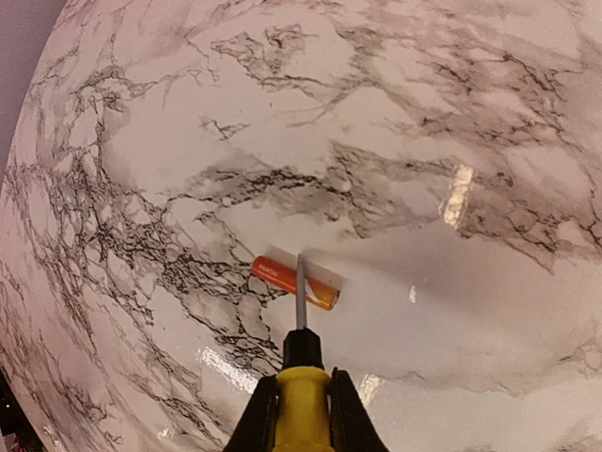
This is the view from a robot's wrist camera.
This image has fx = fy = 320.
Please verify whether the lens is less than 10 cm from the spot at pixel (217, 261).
no
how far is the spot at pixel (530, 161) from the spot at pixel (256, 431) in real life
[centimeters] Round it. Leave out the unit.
14
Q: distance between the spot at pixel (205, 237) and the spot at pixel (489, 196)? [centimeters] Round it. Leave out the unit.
15
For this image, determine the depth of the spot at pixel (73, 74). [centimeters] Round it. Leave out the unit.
28
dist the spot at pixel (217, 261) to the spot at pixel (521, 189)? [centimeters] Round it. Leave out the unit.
16
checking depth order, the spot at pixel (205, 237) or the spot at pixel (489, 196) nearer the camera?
spot at pixel (489, 196)
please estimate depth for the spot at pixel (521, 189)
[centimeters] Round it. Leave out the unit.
12
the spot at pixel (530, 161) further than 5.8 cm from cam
yes
